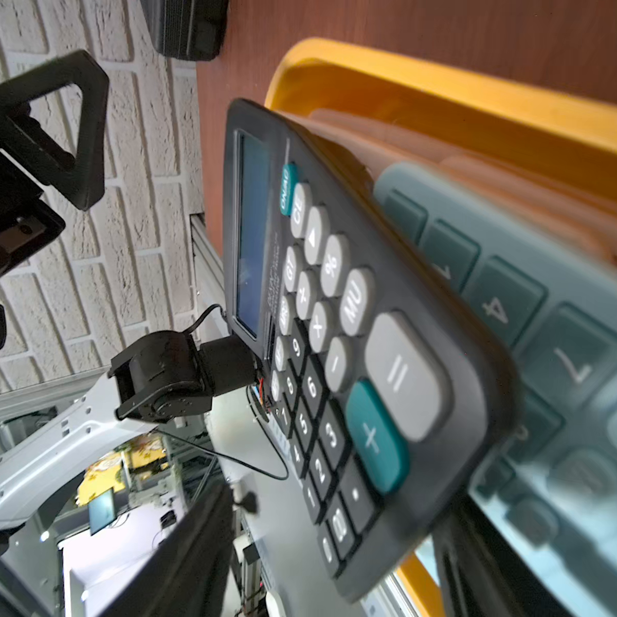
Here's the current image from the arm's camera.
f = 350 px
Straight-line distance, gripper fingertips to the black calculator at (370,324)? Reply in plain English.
Something like 49 mm.
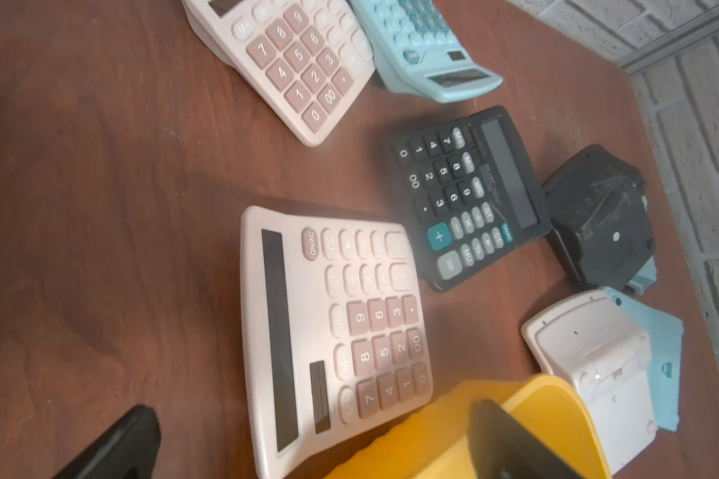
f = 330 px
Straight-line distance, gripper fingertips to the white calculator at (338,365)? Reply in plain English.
Something like 99 mm.
